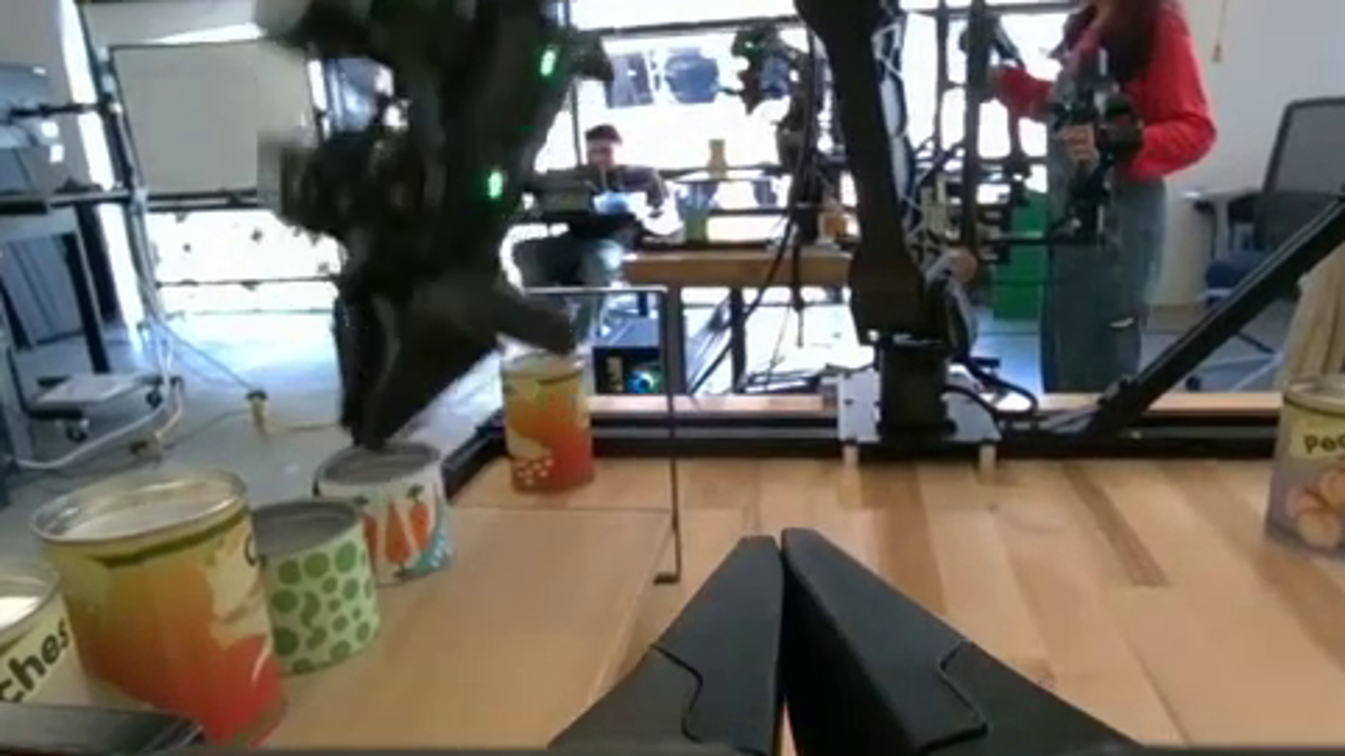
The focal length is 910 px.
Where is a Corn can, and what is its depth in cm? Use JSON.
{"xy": [548, 422], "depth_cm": 68.4}
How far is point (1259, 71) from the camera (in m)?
3.73
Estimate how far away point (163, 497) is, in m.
0.33
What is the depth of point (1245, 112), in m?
3.77
